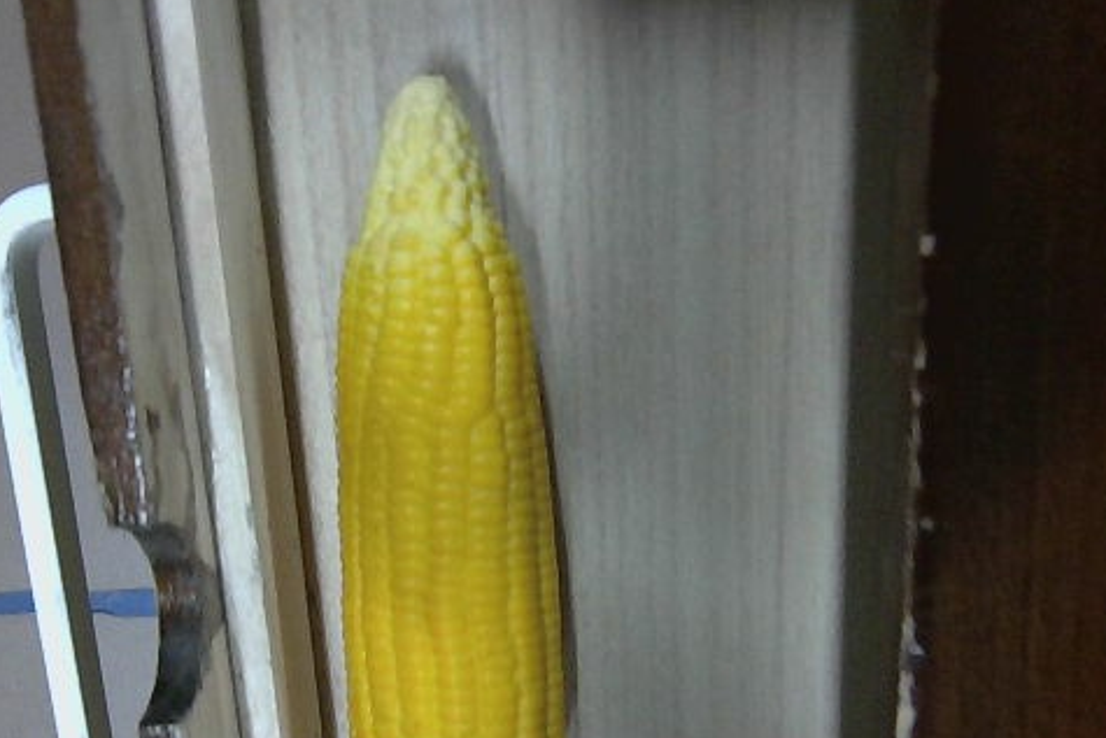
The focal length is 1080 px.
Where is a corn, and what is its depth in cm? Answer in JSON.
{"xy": [448, 501], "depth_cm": 20.9}
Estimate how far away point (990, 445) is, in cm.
19.1
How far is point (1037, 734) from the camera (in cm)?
20.2
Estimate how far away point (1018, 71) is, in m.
0.179
